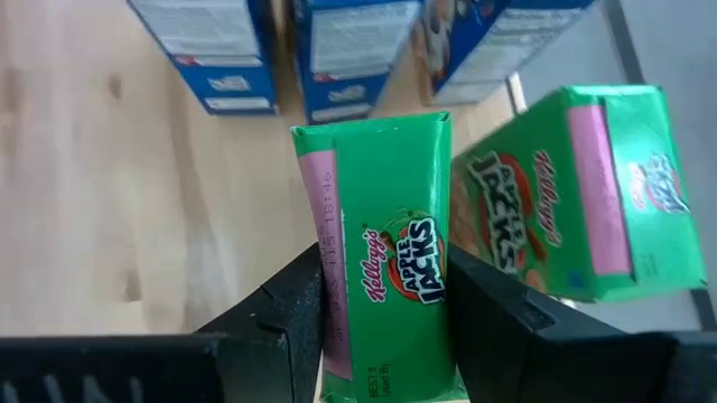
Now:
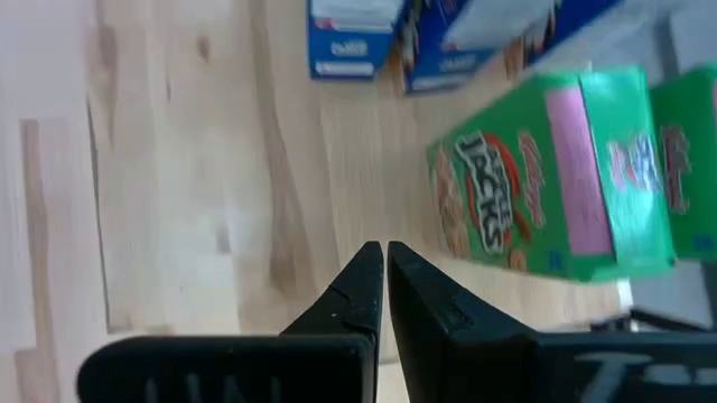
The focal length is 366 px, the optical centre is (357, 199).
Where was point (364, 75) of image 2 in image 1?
[263, 108]
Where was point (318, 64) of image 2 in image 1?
[208, 100]
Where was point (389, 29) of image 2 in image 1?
[257, 63]
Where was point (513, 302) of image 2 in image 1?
hidden
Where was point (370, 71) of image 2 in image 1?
[266, 104]
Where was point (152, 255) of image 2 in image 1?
[54, 305]
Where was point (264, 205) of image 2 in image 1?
[178, 246]
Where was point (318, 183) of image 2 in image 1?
[236, 219]
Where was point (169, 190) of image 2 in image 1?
[75, 235]
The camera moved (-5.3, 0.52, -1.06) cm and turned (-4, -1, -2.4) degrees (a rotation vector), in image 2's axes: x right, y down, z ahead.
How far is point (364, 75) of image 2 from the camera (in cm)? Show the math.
In image 1: (263, 108)
Lens distortion: small
Corrected for the turn = (263, 108) rotated by (4, 1, 2.4) degrees = (272, 77)
Parallax in x = 272 - 364 = -92 px
Pixels from centre = 272 - 357 = -85 px
Depth = (focal length · move right - pixels from centre · move ahead) / parallax = (366 · (-5.3) - (-85) · (-1.06)) / (-92) = (-1939.8 - 90.1) / (-92) = -2029.9 / (-92) = 22.1 cm
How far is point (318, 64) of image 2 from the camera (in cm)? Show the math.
In image 1: (208, 100)
Lens distortion: small
Corrected for the turn = (208, 100) rotated by (4, 1, 2.4) degrees = (217, 67)
Parallax in x = 217 - 318 = -101 px
Pixels from centre = 217 - 357 = -140 px
Depth = (focal length · move right - pixels from centre · move ahead) / parallax = (366 · (-5.3) - (-140) · (-1.06)) / (-101) = (-1939.8 - 148.4) / (-101) = -2088.2 / (-101) = 20.7 cm
